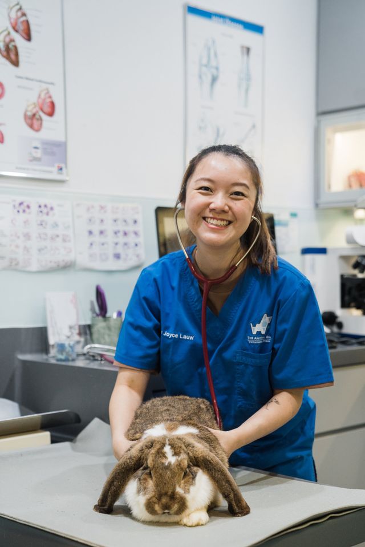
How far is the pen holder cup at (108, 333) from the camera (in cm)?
210.2
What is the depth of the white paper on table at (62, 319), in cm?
209.0
